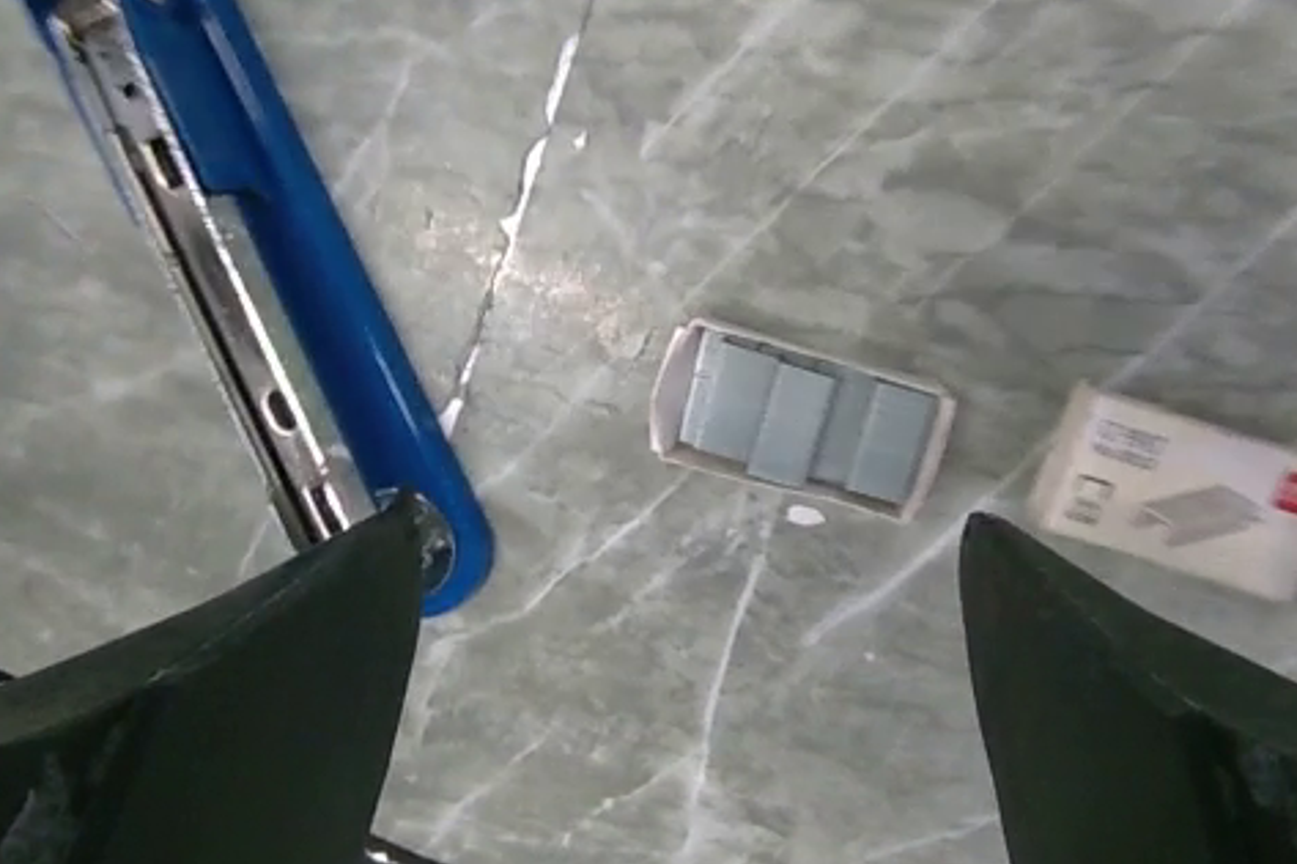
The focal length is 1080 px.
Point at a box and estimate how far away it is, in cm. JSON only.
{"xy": [1177, 492], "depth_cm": 21.8}
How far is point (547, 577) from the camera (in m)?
0.261
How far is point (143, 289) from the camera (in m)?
0.256
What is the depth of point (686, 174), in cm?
23.0
